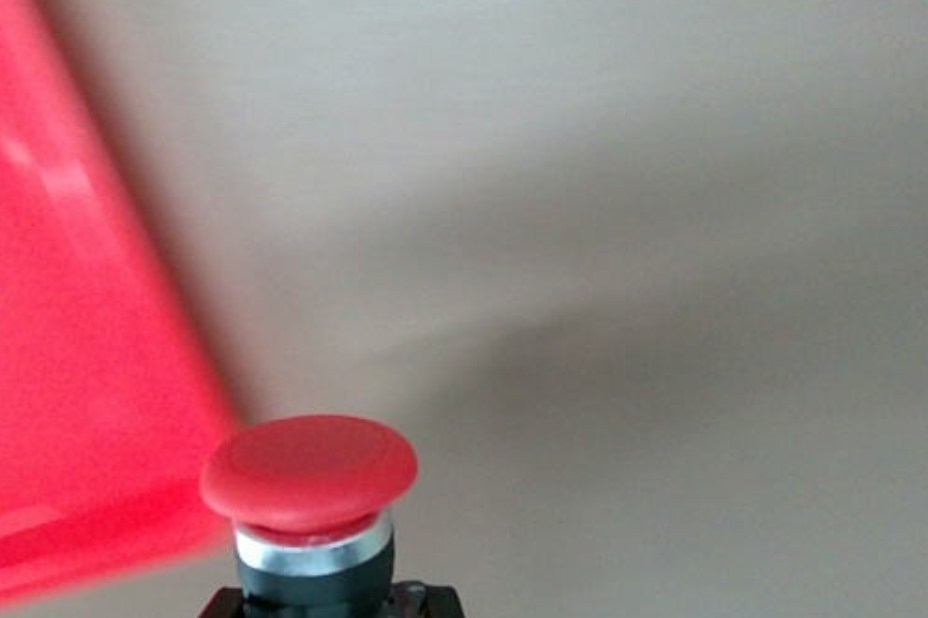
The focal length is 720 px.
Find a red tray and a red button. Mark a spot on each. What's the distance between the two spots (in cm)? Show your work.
Red tray: at (4, 401), depth ≈ 30.6 cm
Red button: at (301, 474), depth ≈ 12.8 cm
Gap across the image ≈ 14.7 cm
Depth gap = 30.6 - 12.8 = 17.8 cm
Total distance = √(gap across the image² + depth gap²) = √(14.7² + 17.8²) = 23.1 cm
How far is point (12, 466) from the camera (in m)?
0.32
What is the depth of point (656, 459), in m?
0.27
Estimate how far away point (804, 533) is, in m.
0.27
